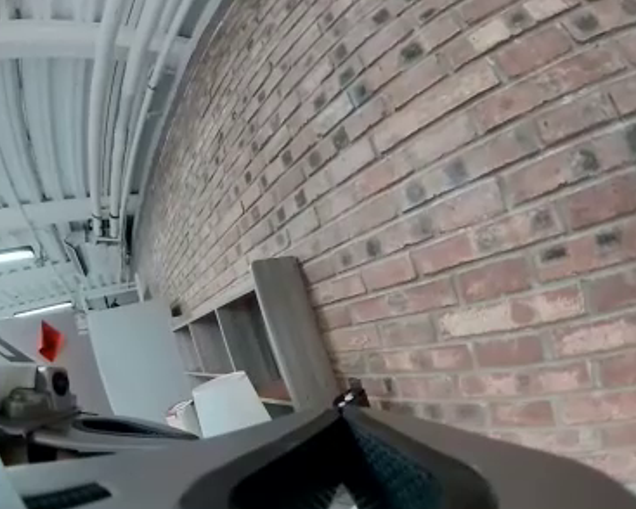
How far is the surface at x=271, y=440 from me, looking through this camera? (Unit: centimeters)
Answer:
~7.6cm
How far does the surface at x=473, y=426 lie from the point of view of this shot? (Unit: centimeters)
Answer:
~36.3cm
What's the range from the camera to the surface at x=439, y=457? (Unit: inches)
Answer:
~2.2in
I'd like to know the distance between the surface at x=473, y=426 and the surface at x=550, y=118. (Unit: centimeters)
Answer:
~51.2cm
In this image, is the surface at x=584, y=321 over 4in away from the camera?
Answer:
yes
